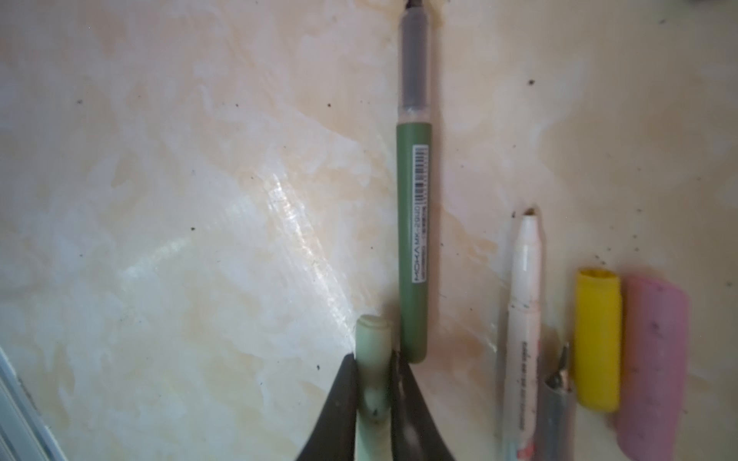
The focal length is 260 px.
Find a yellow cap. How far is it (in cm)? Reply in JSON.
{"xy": [597, 339], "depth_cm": 8.2}
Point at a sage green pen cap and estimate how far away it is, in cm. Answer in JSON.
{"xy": [373, 331], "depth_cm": 8.7}
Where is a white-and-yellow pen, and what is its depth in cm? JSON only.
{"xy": [523, 304], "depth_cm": 8.6}
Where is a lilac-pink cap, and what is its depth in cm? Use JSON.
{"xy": [650, 367], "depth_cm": 8.0}
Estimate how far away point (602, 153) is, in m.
0.080
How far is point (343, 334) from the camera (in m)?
0.105
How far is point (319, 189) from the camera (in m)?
0.098
